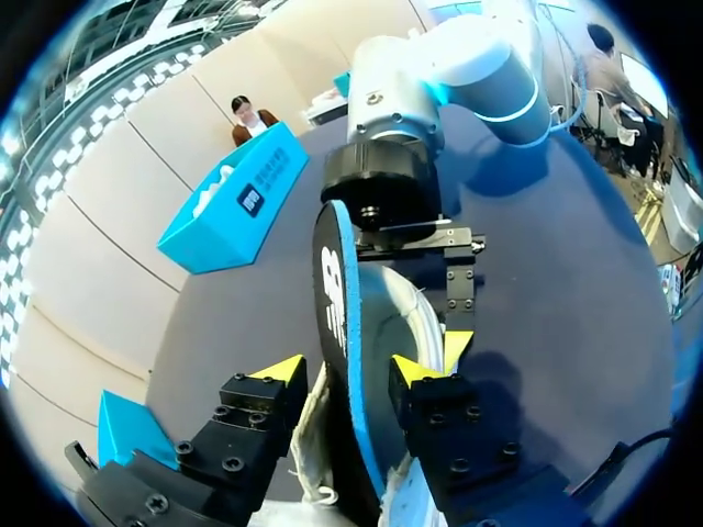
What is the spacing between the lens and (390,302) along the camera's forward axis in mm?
130

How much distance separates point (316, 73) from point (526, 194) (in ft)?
7.97

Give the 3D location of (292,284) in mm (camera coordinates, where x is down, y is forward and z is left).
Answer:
(23, 328, 82)

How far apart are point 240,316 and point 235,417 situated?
0.31 meters

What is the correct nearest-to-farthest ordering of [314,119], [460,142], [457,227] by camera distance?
1. [457,227]
2. [460,142]
3. [314,119]

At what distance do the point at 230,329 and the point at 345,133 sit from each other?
0.60 m

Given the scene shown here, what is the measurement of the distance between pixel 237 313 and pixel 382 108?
35.7 cm

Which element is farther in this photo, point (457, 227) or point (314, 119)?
point (314, 119)

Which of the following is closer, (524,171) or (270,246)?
(524,171)

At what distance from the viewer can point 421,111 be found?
0.523 feet

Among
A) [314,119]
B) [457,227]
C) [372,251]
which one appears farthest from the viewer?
[314,119]

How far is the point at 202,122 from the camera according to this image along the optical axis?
4.995 ft

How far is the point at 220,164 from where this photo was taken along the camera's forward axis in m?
0.62

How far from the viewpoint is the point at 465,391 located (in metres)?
0.07

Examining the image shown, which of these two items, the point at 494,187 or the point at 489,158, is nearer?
the point at 494,187

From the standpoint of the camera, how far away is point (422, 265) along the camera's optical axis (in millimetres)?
251

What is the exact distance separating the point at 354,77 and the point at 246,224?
1.039 feet

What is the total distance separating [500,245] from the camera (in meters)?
0.22

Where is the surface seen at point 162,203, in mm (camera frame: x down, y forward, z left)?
(-540, 1400, 1549)

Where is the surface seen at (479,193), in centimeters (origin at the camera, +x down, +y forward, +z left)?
(-10.1, 26.7, -17.5)

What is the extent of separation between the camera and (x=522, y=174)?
0.25m

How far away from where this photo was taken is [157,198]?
135.4 cm

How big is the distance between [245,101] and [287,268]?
6.474 ft
